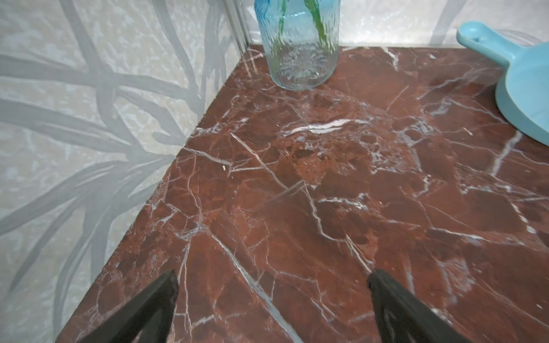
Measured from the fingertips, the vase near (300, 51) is 30.3 cm away.
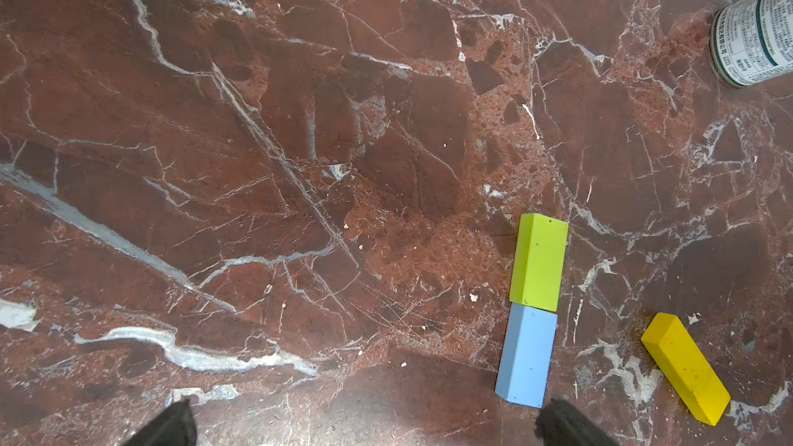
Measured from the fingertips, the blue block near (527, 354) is 17.9 cm away.
